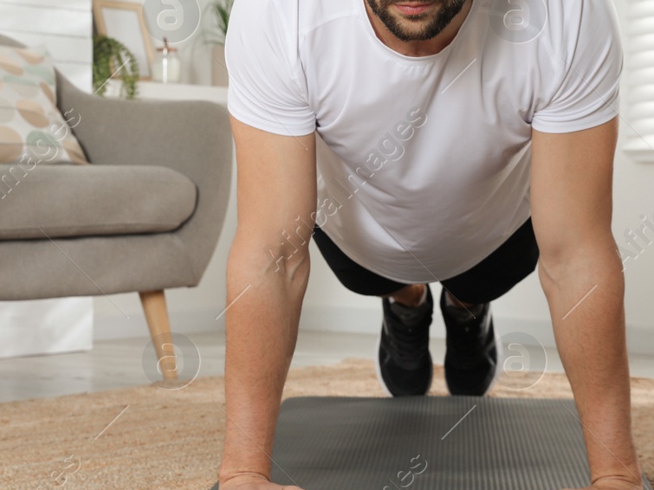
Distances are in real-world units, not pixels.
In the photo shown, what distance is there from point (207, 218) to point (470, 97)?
149cm

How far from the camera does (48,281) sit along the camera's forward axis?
2.67 m

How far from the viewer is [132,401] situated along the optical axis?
8.37 ft

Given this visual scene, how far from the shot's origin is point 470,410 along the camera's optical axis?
2.19 meters

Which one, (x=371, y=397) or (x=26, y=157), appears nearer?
(x=371, y=397)

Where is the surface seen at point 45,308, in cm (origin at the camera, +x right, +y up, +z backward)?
(-82, -18, -362)

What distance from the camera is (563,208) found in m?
1.50

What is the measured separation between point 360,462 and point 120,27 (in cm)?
261

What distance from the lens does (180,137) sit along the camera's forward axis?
9.79 feet

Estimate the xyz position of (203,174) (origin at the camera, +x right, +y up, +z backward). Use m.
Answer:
(-0.29, 0.17, -2.96)

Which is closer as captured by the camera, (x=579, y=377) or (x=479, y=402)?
(x=579, y=377)

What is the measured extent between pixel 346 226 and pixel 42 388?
1170mm

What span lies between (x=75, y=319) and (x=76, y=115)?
79cm

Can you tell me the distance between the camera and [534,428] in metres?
2.03

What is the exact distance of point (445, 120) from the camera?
1588 mm

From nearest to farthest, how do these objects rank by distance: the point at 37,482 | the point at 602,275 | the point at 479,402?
1. the point at 602,275
2. the point at 37,482
3. the point at 479,402

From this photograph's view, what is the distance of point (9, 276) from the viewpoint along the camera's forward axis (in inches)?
103

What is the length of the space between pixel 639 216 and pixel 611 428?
7.86ft

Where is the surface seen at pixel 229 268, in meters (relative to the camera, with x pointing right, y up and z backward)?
(-0.12, -0.03, -1.54)

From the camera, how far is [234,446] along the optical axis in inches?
58.4

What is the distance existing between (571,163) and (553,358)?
2.07 metres

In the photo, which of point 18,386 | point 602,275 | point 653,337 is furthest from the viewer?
point 653,337

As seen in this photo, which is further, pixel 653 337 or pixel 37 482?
pixel 653 337
